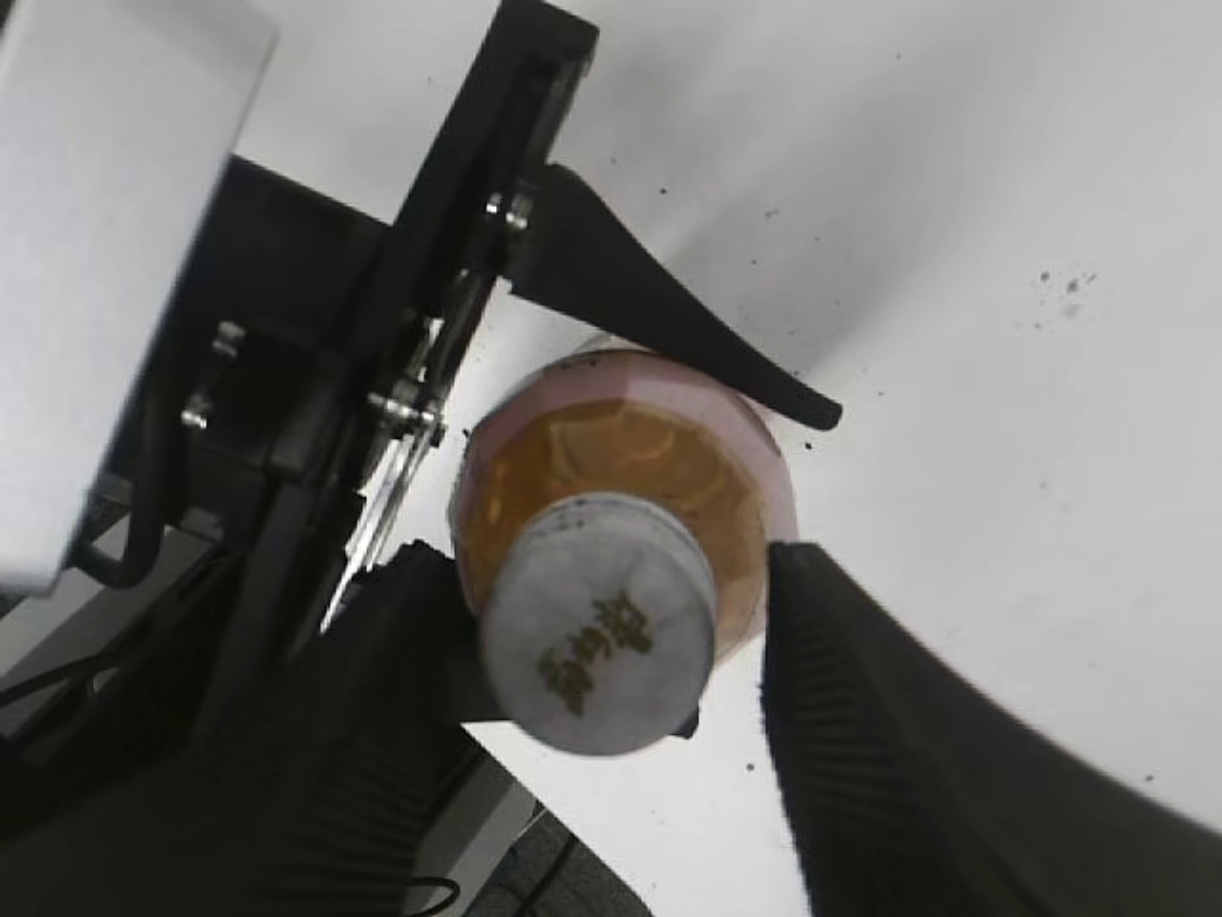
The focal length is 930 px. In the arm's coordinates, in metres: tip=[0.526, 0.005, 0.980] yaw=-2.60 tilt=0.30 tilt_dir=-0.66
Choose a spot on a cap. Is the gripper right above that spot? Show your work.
Cap: pixel (598, 648)
Where the gripper would land: (606, 619)
Gap right in the image ≈ 0.000 m
Gap up in the image ≈ 0.001 m
Image right, in the arm's axes = (cos(yaw), sin(yaw)) = (cos(-2.60), sin(-2.60)) = (-0.857, -0.516)
Image up, in the arm's axes = (-sin(yaw), cos(yaw)) = (0.516, -0.857)
Move = gap right * image right + gap up * image up = 0.000 * (-0.857, -0.516) + 0.001 * (0.516, -0.857) = (0.001, -0.001) m
Goal = tip + move = (0.526, 0.005) + (0.001, -0.001) = (0.527, 0.004) m
Distance to move = sqrt(0.001^2 + (-0.001)^2) = 0.001 m
Lined up (within 0.02 m)? 0.001 < 0.02, so yes
